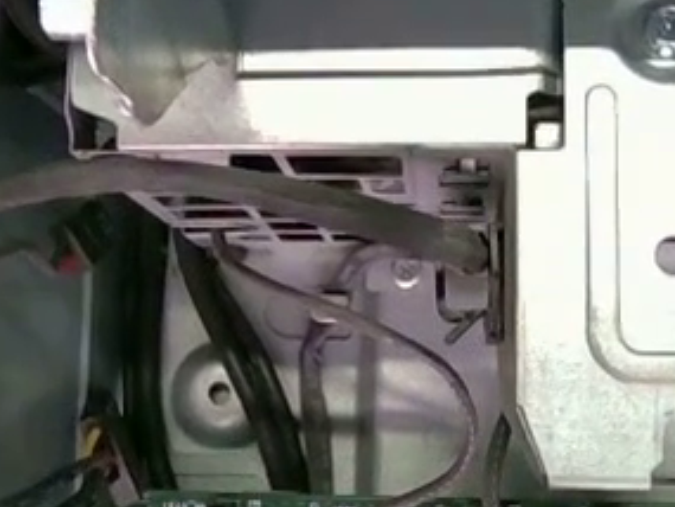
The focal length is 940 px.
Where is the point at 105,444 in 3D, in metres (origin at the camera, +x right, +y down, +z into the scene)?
(-0.051, 0.042, 0.205)

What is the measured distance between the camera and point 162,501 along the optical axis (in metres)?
0.219

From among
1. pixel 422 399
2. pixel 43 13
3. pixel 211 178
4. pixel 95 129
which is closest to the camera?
pixel 43 13

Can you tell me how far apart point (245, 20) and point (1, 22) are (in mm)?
37

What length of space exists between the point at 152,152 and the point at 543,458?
0.075 m

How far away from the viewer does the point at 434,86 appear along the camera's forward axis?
0.144 meters

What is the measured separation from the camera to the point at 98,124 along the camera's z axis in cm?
15.6

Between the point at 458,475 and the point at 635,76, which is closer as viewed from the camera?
the point at 635,76

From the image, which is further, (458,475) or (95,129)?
(458,475)

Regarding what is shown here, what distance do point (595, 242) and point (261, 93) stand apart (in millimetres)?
55

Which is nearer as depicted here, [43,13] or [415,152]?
[43,13]

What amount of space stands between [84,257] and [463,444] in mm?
97

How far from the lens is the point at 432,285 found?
0.776 ft

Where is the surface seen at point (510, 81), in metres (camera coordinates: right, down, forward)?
(0.026, -0.026, 0.144)

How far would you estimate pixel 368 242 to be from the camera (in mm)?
240

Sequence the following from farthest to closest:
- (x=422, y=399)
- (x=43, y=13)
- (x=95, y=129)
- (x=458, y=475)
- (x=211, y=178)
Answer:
(x=422, y=399)
(x=458, y=475)
(x=95, y=129)
(x=211, y=178)
(x=43, y=13)

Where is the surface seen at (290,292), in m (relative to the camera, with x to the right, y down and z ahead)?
(-0.010, 0.009, 0.202)

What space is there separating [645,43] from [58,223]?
0.354 feet

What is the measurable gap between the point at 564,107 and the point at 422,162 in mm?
23

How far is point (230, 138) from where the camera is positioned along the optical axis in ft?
0.474

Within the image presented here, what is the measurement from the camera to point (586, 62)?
0.141m

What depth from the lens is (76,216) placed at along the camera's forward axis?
0.182 meters

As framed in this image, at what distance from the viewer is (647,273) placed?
139 millimetres
